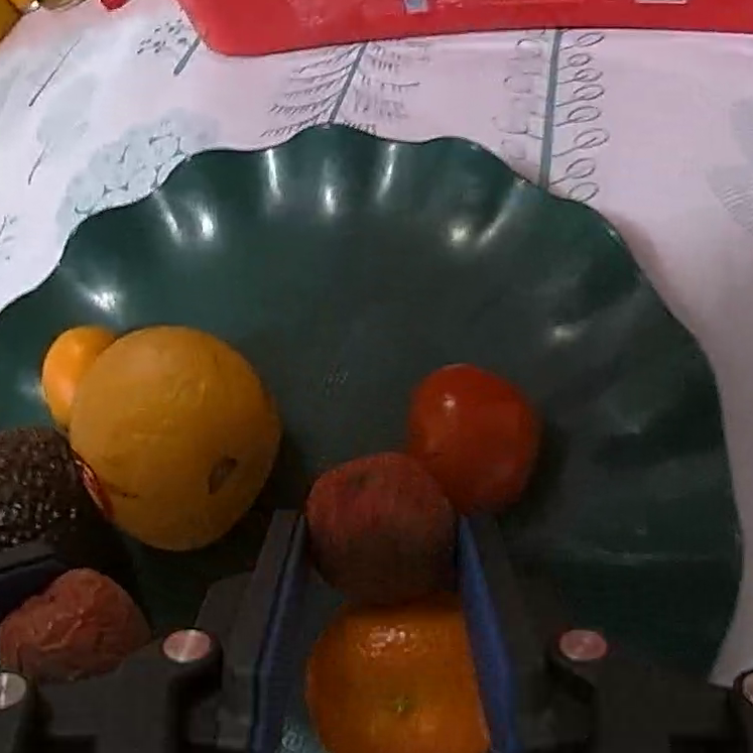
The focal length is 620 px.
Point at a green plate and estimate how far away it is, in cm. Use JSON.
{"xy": [358, 263], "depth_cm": 18.5}
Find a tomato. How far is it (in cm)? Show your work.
Pixel: (470, 427)
Endpoints: (426, 377), (522, 491)
Span in the image = √((522 - 426)² + (491 - 377)²) = 149 px
True span ≈ 3.4 cm
Distance = focal length × true span / span in the image = 620 × 3.4 / 149 = 14.1 cm
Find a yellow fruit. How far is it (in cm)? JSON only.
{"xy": [173, 422], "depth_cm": 12.9}
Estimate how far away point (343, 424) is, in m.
0.168
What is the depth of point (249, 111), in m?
0.243
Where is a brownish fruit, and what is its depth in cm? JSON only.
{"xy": [380, 518], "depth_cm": 11.1}
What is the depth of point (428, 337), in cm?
17.1
